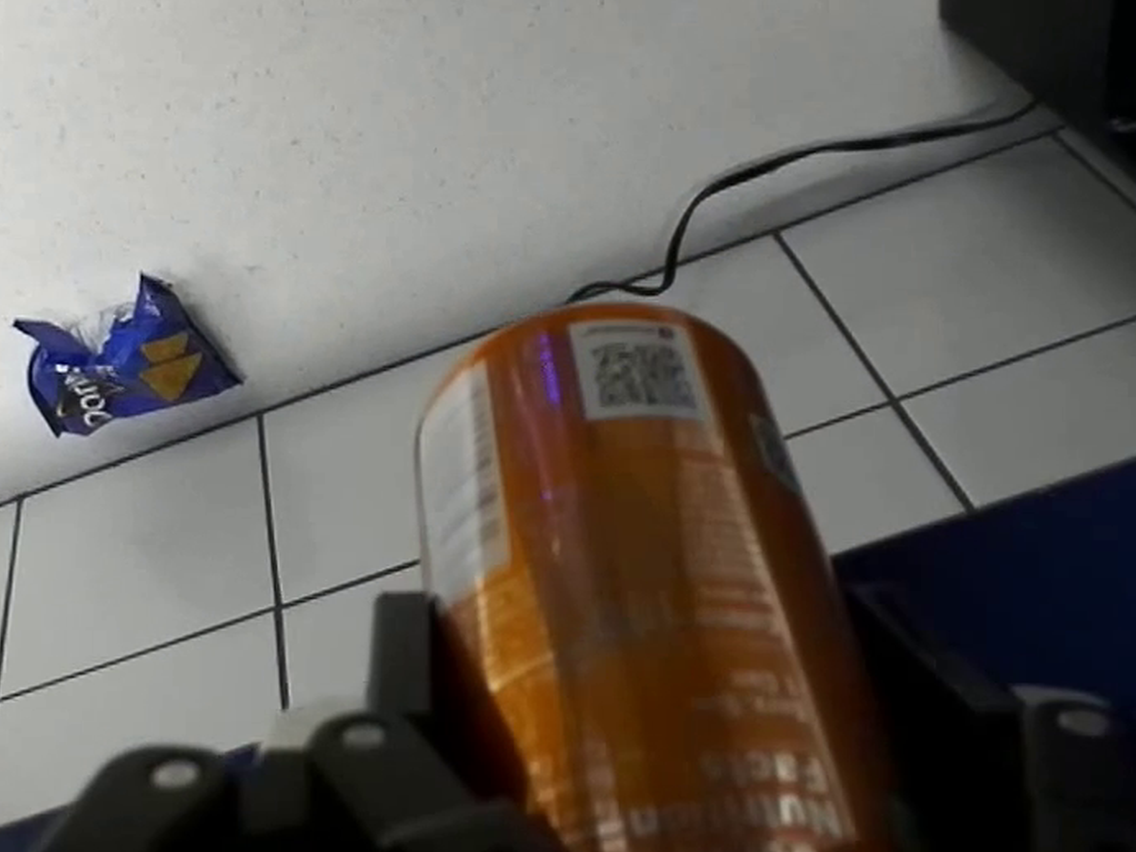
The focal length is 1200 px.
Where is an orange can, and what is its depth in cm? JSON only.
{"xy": [624, 552], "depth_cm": 13.6}
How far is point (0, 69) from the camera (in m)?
0.707
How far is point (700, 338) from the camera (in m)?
0.163
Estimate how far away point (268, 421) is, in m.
0.893
